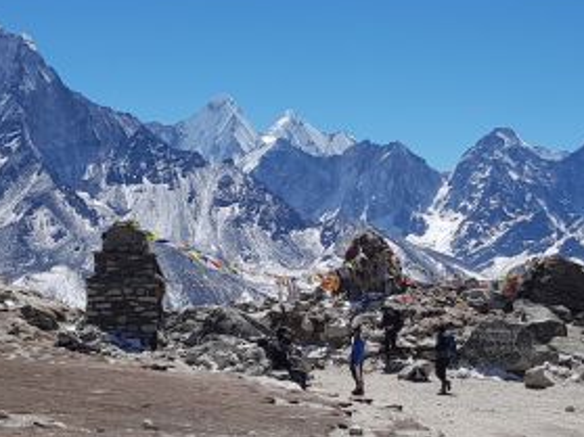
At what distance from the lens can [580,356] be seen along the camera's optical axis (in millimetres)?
42442

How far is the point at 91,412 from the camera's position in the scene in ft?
60.9

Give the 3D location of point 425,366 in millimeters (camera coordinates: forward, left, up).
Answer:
(35736, -4568, -5066)

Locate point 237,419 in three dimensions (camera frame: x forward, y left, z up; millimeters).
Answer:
(19579, 1008, -3735)

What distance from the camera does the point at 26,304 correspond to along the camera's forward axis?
39.2 m

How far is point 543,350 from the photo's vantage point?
41.9 m

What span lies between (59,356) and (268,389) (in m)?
6.73

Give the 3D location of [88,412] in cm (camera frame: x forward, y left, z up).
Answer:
(1854, 353, -340)

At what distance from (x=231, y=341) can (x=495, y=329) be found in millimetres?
9758

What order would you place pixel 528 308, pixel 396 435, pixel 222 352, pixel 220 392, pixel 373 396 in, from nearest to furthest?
pixel 396 435
pixel 220 392
pixel 373 396
pixel 222 352
pixel 528 308

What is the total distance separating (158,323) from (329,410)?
64.2 feet

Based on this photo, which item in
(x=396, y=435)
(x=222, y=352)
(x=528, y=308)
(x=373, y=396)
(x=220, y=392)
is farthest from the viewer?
(x=528, y=308)

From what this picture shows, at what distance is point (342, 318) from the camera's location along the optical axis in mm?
47677

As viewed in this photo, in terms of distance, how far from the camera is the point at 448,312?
48.0 metres

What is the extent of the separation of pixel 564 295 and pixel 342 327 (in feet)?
60.5

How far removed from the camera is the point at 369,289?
58003 mm

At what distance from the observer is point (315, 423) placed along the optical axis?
2028cm

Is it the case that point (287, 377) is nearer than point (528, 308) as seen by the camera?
Yes

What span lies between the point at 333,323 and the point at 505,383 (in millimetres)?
11439

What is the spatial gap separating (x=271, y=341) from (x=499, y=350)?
9.07 meters

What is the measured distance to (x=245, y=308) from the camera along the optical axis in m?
49.5

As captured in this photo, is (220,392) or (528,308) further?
(528,308)
